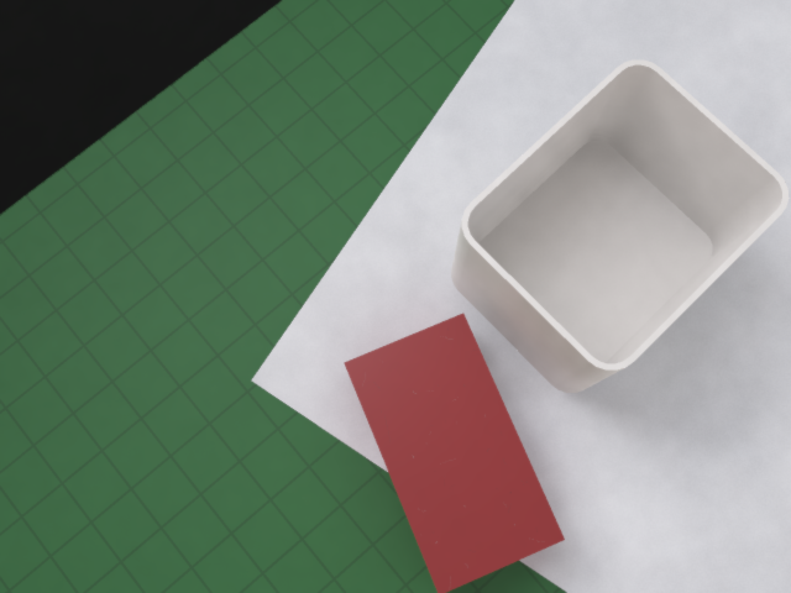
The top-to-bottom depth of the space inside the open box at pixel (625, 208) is 3.4 inches.
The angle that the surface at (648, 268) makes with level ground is 0°.
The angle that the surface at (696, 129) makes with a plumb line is 0°.
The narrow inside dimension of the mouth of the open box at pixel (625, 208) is 3.6 inches.
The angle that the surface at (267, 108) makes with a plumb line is 90°.
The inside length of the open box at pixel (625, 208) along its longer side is 4.6 inches.
